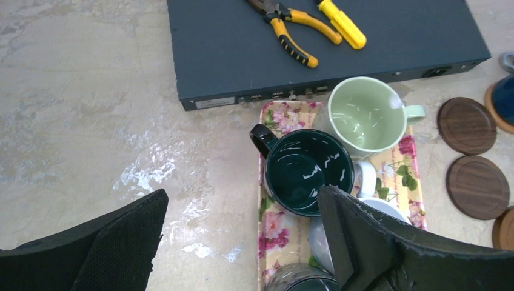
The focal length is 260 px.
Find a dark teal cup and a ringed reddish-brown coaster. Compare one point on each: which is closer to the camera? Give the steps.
Dark teal cup: at (307, 163), depth ≈ 32.7 cm
Ringed reddish-brown coaster: at (466, 125), depth ≈ 38.0 cm
Depths: 32.7 < 38.0
Answer: dark teal cup
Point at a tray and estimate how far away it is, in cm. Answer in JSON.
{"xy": [286, 115], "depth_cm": 36.3}
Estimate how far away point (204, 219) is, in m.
0.32
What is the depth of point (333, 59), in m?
0.34
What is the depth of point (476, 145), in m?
0.37
